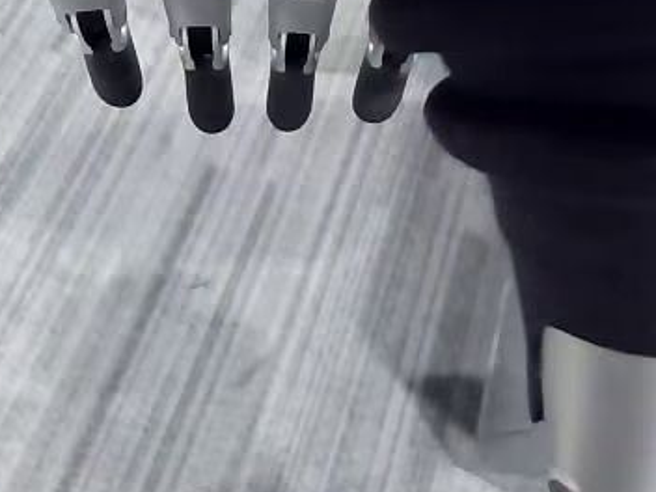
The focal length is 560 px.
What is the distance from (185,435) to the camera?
510 mm

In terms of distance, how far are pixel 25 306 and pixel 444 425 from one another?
0.407 m

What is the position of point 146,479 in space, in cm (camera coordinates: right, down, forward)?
(-15.6, 19.9, 49.7)

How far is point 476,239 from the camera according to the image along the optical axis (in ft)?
1.922

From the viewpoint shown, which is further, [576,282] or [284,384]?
[284,384]

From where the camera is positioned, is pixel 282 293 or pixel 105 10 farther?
pixel 282 293

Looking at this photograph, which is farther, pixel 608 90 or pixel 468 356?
pixel 468 356

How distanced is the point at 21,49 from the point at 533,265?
2.325ft

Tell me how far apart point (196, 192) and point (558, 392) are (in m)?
0.543

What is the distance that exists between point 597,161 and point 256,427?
0.505 m

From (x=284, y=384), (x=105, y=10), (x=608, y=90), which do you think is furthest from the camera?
(x=284, y=384)

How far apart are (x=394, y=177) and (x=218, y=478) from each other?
1.097 ft

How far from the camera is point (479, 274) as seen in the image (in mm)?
574

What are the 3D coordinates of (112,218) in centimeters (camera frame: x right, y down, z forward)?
(-22.0, -2.8, 56.8)

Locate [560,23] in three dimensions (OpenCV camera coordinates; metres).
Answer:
(0.019, -0.018, 0.045)

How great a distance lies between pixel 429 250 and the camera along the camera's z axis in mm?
579

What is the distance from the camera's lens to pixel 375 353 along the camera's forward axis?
54.3 centimetres

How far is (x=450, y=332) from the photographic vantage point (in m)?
0.554

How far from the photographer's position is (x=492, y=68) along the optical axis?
5.2 centimetres

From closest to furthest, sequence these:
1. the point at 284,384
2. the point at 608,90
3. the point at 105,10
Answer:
the point at 608,90
the point at 105,10
the point at 284,384

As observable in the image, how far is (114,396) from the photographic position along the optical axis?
0.516 metres

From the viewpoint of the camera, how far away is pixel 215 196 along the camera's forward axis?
0.583 m

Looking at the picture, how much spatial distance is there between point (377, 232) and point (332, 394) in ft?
0.544
